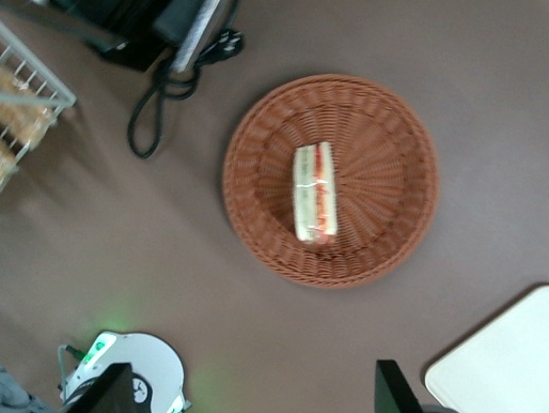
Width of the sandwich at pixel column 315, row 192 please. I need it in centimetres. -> The sandwich at pixel column 315, row 192: about 5.6 cm.
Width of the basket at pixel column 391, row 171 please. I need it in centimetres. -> The basket at pixel column 391, row 171: about 29.4 cm.
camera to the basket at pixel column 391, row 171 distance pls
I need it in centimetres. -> Looks like 59.6 cm.
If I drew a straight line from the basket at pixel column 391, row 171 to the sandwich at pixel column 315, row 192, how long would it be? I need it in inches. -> Best guess: 5.1 in.
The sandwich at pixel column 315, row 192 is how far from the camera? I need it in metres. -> 0.538 m.
